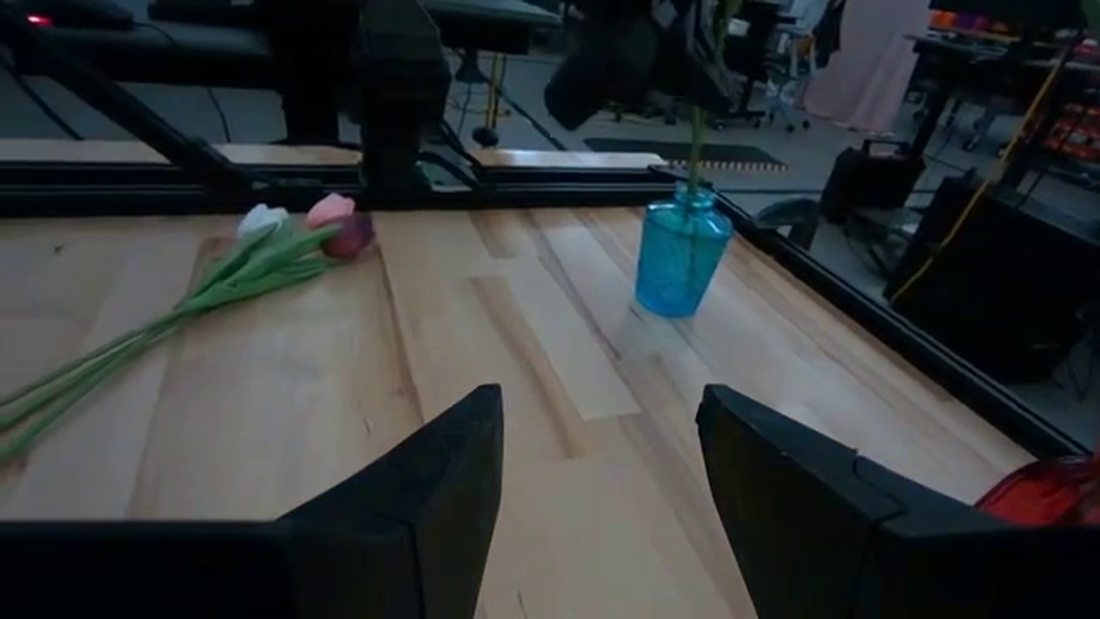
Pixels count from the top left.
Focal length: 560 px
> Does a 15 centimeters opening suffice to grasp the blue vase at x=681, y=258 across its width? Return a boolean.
True
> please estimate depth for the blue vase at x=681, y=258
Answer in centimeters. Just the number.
43.0
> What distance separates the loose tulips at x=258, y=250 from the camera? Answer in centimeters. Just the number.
40.7
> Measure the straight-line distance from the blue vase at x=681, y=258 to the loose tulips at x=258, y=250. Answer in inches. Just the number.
12.4
